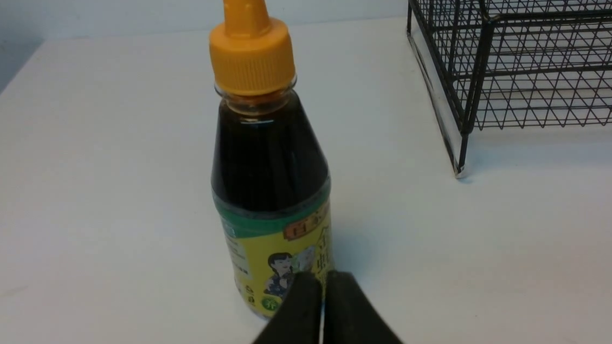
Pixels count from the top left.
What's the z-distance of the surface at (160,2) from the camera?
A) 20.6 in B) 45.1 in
A
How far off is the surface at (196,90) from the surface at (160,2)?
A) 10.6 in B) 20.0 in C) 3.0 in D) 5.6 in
D
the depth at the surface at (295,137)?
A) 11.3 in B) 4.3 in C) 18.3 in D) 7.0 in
D
